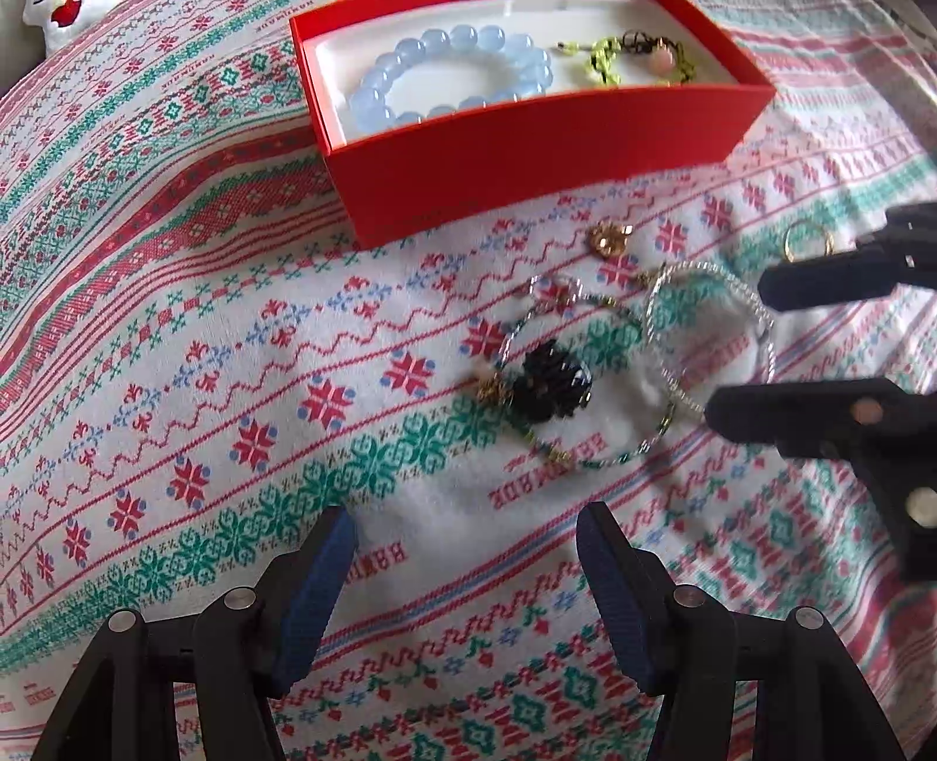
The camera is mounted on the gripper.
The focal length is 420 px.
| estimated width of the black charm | 0.9 in |
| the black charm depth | 5.4 in |
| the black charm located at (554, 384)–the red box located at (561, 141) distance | 3.5 in |
